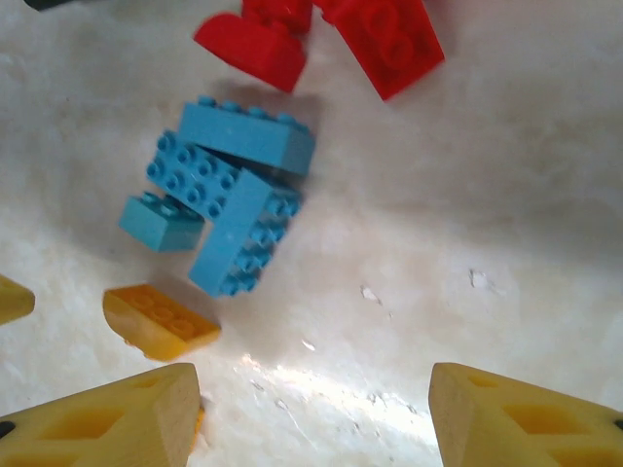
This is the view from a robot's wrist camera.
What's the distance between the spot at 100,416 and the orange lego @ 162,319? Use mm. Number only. 147
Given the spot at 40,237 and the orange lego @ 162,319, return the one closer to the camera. orange lego @ 162,319
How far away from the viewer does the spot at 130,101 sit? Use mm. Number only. 251
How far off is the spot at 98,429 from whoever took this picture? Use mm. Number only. 72
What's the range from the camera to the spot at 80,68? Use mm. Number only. 269
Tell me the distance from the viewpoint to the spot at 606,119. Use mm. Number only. 153
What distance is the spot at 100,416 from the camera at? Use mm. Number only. 71
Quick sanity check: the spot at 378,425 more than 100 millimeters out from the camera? yes
